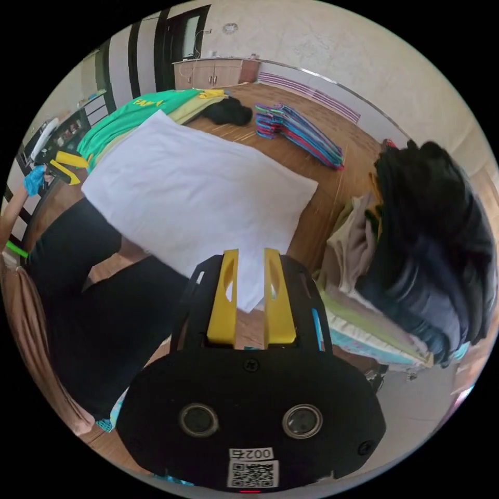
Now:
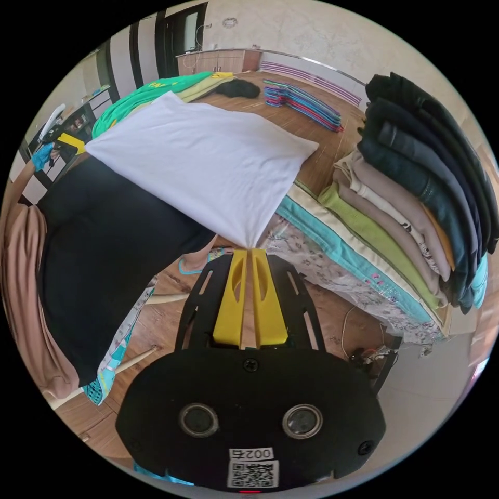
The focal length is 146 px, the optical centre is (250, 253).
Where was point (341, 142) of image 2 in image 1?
[340, 185]
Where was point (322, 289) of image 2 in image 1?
hidden
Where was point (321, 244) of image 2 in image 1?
hidden
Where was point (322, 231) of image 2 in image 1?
hidden
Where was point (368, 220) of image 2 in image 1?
[352, 313]
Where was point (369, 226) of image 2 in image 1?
[352, 317]
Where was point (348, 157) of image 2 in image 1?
[345, 230]
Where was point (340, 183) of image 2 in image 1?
[328, 281]
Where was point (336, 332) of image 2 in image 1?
hidden
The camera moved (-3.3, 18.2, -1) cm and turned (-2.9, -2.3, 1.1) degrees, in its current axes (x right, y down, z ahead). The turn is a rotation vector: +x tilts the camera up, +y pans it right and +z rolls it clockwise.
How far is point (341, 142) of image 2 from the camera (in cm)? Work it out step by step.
Same point in image 1: (340, 185)
Lens distortion: too large to triangulate
Depth by eye ~ 42.6 cm
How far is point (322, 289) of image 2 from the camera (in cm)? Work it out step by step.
Same point in image 1: hidden, so can't triangulate
Depth by eye ~ 86.9 cm
